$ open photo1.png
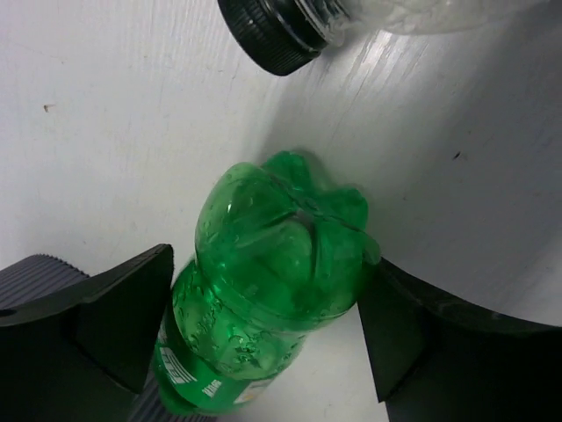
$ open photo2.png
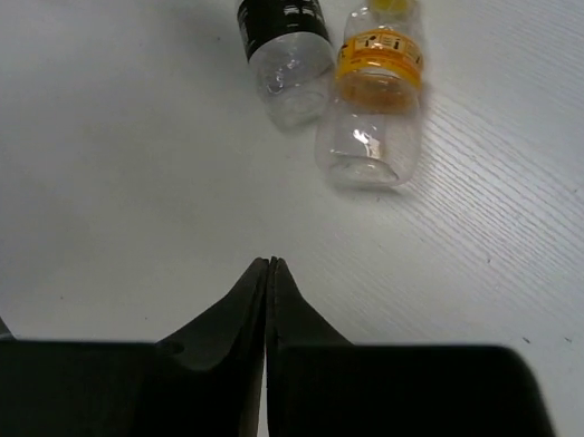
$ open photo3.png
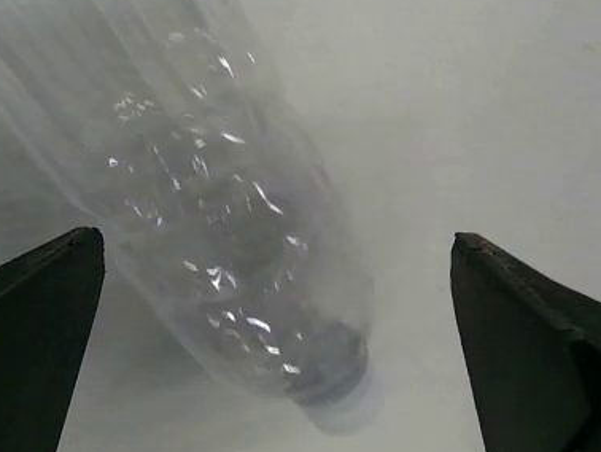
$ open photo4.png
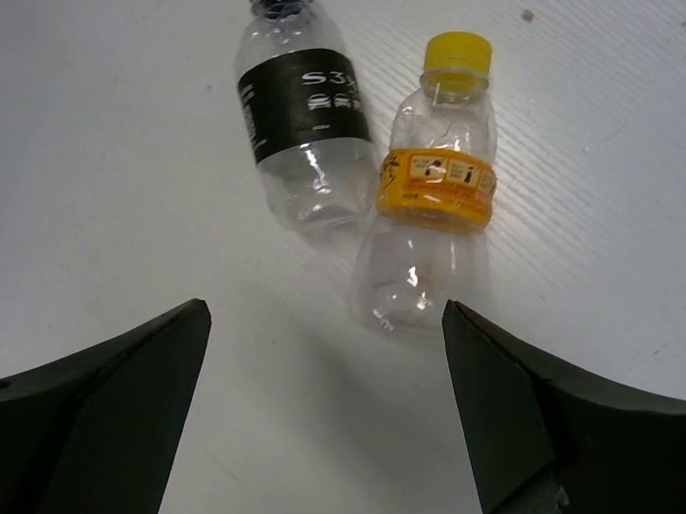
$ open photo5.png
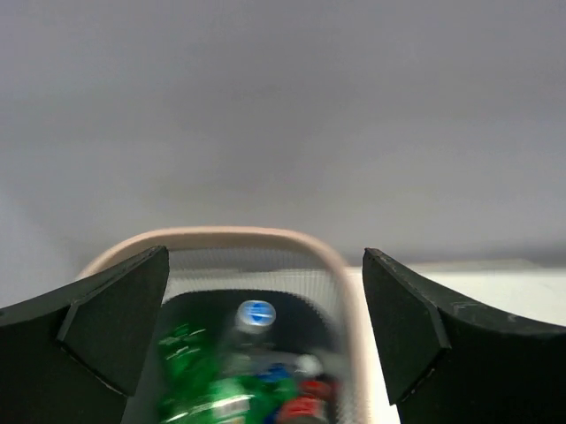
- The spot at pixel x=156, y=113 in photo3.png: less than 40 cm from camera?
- Yes.
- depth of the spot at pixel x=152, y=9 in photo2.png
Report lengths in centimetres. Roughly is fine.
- 41 cm.
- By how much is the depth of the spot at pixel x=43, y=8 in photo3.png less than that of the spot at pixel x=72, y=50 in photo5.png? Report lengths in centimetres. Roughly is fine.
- 17 cm.
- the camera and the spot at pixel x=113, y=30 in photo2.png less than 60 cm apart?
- Yes.
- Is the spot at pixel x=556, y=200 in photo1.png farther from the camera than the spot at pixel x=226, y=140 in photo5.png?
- No.
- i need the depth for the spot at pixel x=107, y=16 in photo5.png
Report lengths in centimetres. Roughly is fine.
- 31 cm.
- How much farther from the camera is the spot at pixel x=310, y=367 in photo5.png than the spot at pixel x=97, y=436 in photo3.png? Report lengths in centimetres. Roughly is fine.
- 14 cm.
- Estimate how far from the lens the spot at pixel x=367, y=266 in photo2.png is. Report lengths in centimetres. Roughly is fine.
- 30 cm.
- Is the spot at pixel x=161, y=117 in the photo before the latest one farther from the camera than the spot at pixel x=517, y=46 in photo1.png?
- Yes.
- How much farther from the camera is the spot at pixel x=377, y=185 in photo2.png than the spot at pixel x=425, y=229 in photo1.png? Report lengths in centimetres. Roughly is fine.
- 17 cm.
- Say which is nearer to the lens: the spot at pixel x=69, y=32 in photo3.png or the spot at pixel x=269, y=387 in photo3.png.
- The spot at pixel x=69, y=32 in photo3.png.
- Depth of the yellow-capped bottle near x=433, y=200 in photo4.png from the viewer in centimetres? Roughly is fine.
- 19 cm.
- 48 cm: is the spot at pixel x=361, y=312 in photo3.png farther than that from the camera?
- No.
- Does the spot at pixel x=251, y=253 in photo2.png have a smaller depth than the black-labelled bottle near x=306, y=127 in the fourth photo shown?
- No.
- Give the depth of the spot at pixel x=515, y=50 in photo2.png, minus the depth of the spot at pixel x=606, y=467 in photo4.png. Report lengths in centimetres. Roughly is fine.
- 23 cm.
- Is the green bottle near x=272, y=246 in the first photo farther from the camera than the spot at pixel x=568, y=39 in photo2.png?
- No.
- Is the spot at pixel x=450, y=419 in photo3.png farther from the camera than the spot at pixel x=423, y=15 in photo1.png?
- Yes.
